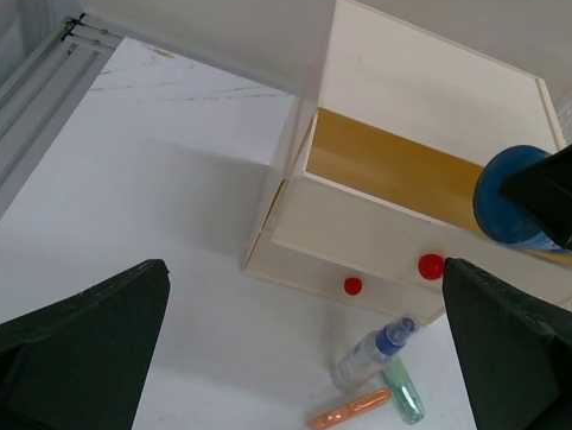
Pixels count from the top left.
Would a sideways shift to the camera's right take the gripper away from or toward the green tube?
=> toward
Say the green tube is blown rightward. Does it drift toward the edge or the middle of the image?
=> the edge
